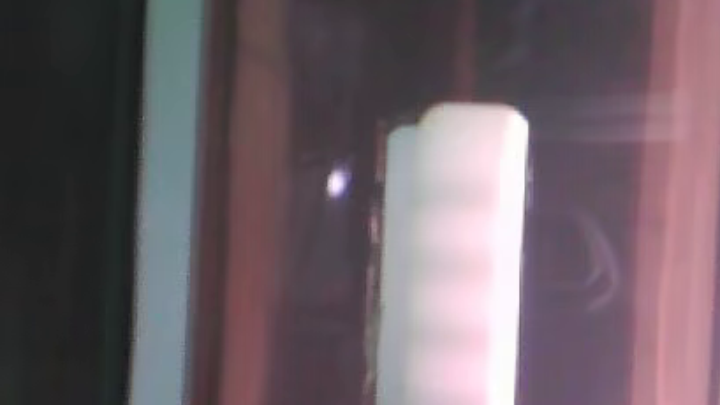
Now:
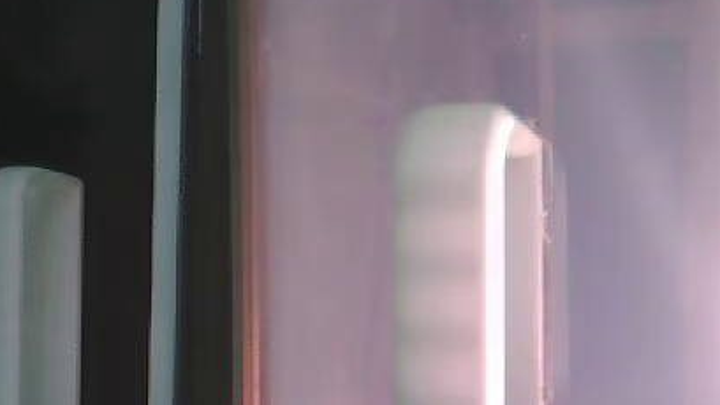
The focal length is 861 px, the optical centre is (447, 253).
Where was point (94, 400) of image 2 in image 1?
out of view
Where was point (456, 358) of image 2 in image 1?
moved
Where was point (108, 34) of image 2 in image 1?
out of view
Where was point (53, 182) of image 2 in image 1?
out of view
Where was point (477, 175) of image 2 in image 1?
moved
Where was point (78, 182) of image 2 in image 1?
out of view
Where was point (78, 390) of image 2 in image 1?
out of view
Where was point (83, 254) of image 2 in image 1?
out of view
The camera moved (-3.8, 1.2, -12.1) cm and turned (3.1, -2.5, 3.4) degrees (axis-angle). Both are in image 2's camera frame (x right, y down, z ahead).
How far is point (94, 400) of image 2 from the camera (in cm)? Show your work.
Match in image 1: out of view, so can't triangulate
Depth by eye ≈ 28.6 cm
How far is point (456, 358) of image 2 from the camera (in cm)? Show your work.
Match in image 1: it moved, so can't triangulate
Depth by eye ≈ 9.9 cm
